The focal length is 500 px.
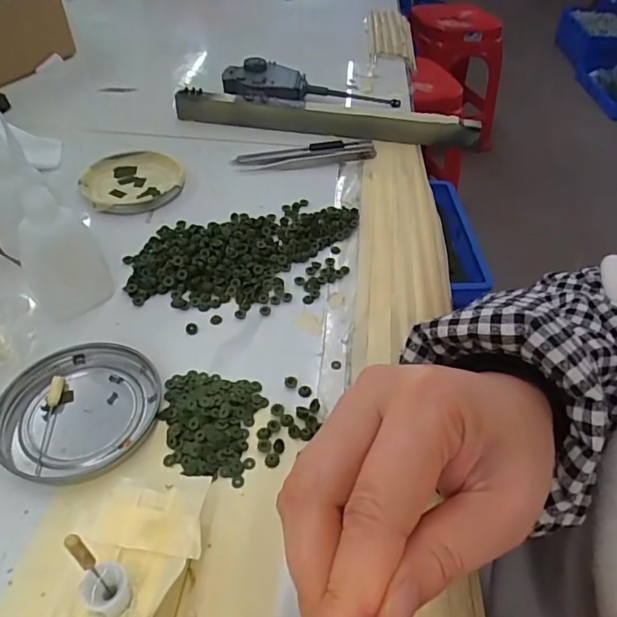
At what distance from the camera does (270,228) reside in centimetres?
38.2

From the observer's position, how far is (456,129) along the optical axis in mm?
462

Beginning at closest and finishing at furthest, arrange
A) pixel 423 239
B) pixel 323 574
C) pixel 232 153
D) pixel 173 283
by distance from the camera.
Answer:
1. pixel 323 574
2. pixel 173 283
3. pixel 423 239
4. pixel 232 153

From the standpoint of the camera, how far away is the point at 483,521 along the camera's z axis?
156 millimetres

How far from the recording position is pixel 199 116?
503 millimetres

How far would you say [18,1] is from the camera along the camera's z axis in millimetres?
545

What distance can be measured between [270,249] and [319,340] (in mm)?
87

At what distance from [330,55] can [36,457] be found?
775mm

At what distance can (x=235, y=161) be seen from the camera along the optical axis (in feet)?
1.48

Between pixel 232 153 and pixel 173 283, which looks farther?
pixel 232 153

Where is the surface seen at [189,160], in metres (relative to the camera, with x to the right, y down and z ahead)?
(-0.106, -0.131, 0.447)

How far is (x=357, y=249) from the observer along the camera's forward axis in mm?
364

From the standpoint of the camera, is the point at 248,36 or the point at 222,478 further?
the point at 248,36

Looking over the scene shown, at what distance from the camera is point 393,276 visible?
347 millimetres

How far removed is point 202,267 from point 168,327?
0.05 meters

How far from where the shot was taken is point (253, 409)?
0.913ft

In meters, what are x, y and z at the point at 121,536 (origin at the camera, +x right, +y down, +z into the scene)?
(-0.072, 0.088, 0.203)

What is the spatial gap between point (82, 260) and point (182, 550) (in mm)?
180

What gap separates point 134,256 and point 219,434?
0.531ft

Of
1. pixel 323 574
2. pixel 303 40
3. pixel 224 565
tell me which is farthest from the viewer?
pixel 303 40

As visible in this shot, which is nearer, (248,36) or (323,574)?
(323,574)

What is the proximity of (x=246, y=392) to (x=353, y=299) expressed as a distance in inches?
3.83

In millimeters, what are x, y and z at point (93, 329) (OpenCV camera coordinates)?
(-132, 13, 319)
